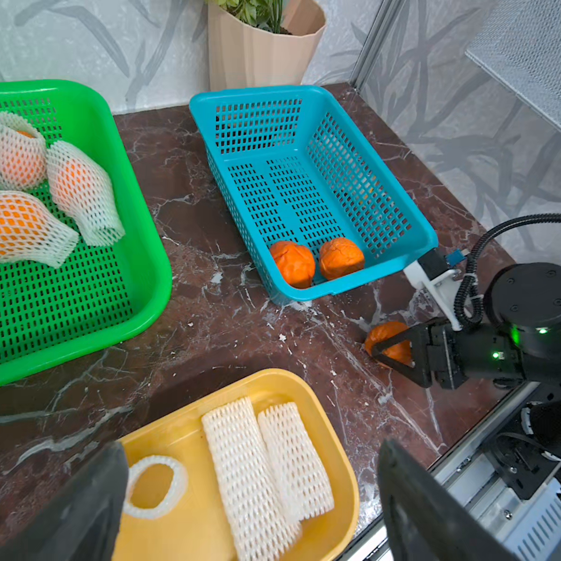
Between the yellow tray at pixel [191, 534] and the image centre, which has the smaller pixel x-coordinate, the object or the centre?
the object

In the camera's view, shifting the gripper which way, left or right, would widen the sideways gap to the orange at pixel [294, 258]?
left

